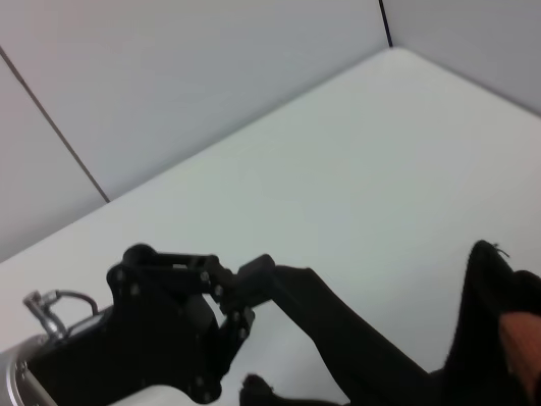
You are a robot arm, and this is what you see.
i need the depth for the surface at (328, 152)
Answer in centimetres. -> 64.1
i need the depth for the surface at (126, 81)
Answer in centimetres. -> 66.2
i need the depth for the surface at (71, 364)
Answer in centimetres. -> 30.2
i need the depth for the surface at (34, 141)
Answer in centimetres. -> 65.6
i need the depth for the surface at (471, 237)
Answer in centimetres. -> 49.2
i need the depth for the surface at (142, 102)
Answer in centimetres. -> 68.0
